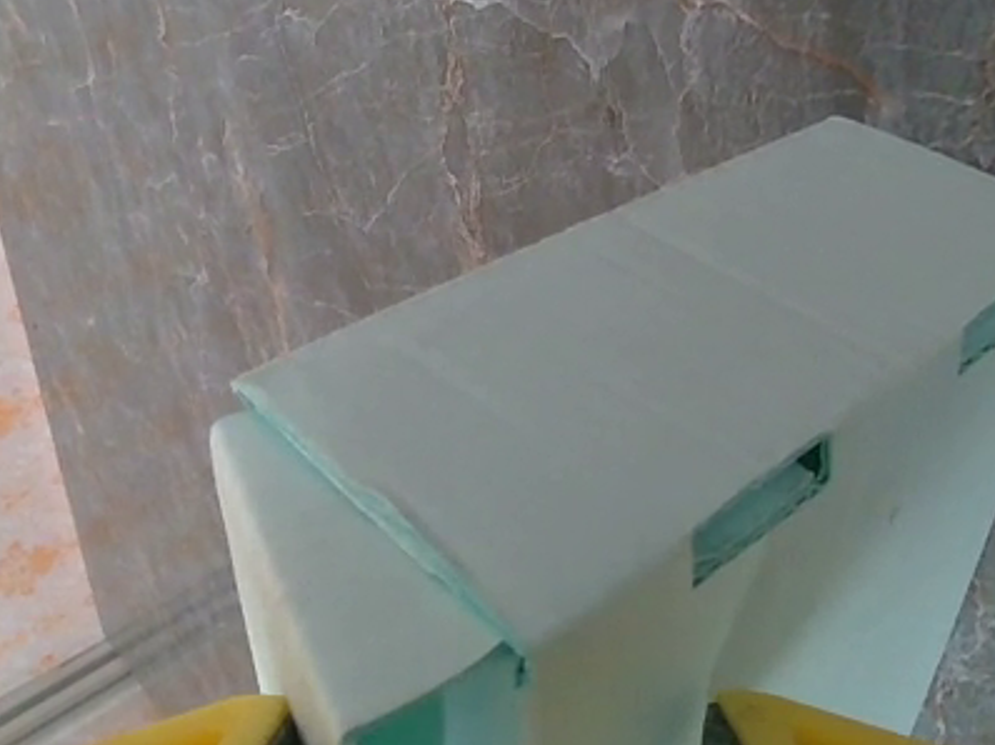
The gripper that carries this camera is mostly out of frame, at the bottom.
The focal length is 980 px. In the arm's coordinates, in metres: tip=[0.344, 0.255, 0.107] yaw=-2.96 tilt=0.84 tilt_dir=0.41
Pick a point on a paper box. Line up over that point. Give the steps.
Paper box: pixel (688, 451)
Where the gripper would land: (511, 734)
Error right in the image ≈ 0.003 m
Error up in the image ≈ 0.025 m
Image right, in the arm's axes = (cos(yaw), sin(yaw)) = (cos(-2.96), sin(-2.96)) = (-0.984, -0.181)
Image up, in the arm's axes = (-sin(yaw), cos(yaw)) = (0.181, -0.984)
Move = error right · image right + error up · image up = 0.003 · (-0.984, -0.181) + 0.025 · (0.181, -0.984) = (0.002, -0.025) m
Target = tip + move = (0.344, 0.255) + (0.002, -0.025) = (0.346, 0.230) m
Distance to move = √(0.002² + (-0.025)²) = 0.025 m
Lined up already (within 0.02 m)? 0.025 ≥ 0.02, so no
